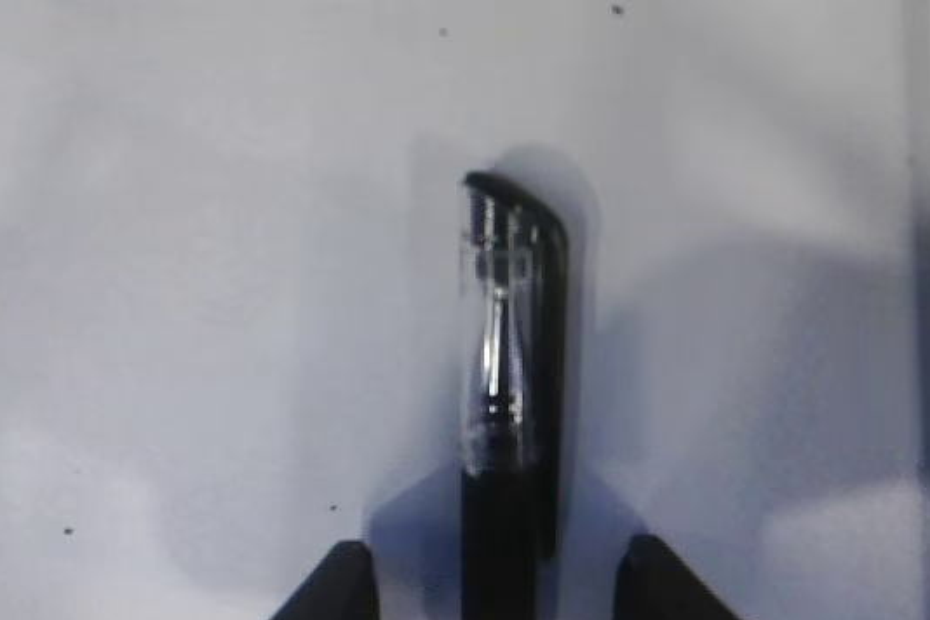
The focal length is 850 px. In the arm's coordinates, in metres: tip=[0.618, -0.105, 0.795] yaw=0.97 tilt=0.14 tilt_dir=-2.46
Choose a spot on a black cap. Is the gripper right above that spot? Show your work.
Black cap: pixel (502, 436)
Where the gripper would land: (489, 564)
Offset right in the picture ≈ 0.003 m
Offset up in the picture ≈ 0.024 m
Picture right, in the arm's axes = (cos(yaw), sin(yaw)) = (cos(0.97), sin(0.97)) = (0.565, 0.825)
Picture up, in the arm's axes = (-sin(yaw), cos(yaw)) = (-0.825, 0.565)
Move = offset right × picture right + offset up × picture up = 0.003 × (0.565, 0.825) + 0.024 × (-0.825, 0.565) = (-0.018, 0.016) m
Target = tip + move = (0.618, -0.105) + (-0.018, 0.016) = (0.600, -0.089) m
Length of the move = √((-0.018)² + 0.016²) = 0.024 m
Lined up (within 0.02 m)? 0.024 ≥ 0.02, so no
